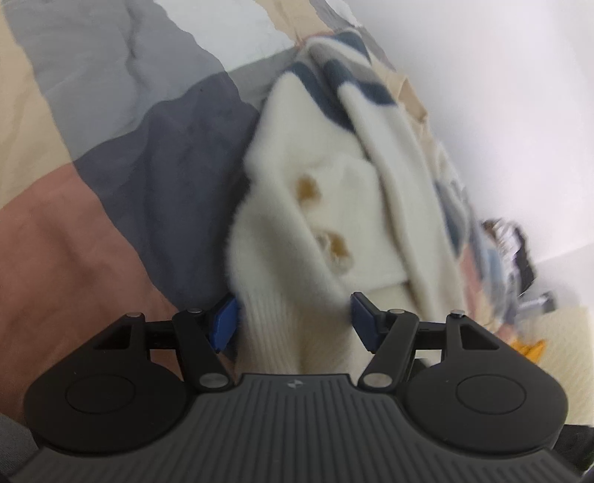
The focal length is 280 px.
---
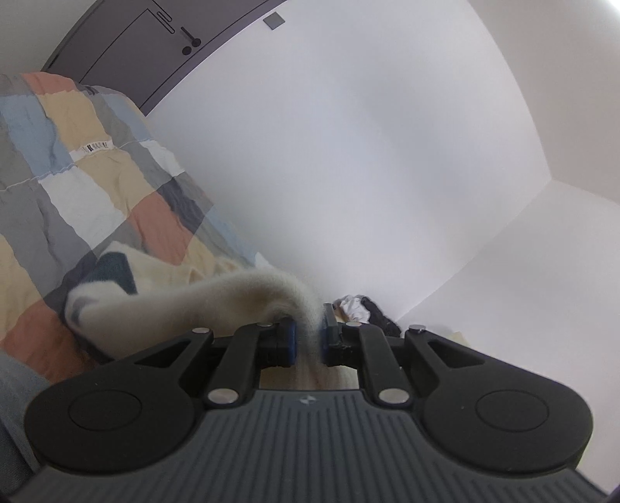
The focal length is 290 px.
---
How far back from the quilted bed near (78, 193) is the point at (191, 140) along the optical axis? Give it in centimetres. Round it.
101 cm.
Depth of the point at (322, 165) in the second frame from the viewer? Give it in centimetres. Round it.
161 cm.
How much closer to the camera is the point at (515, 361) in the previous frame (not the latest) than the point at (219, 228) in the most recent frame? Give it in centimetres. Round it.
100 cm.
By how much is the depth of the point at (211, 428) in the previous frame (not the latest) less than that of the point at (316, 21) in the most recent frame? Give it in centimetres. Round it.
126 cm.
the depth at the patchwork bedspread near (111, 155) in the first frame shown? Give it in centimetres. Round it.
15 cm.
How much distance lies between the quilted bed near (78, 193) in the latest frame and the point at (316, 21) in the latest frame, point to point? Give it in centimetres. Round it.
153 cm.
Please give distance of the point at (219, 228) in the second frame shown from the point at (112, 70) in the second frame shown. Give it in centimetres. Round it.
137 cm.
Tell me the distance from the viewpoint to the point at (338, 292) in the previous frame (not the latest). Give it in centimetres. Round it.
15 cm.
